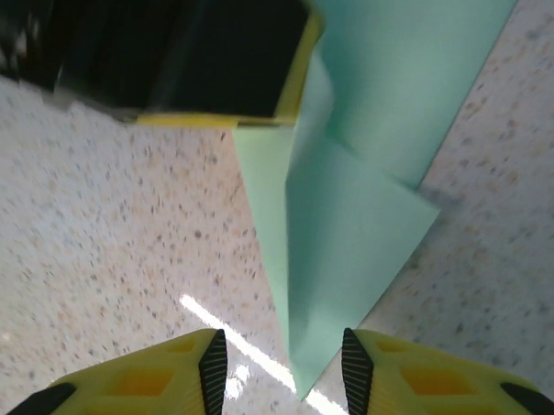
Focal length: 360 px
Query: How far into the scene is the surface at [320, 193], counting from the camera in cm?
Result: 15.1 cm
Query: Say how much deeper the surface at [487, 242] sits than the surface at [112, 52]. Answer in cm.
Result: 4.1 cm
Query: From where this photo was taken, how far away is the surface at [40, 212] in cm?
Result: 21.8 cm
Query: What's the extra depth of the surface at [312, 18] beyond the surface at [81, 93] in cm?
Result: 2.6 cm
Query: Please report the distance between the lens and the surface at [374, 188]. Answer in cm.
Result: 14.4 cm
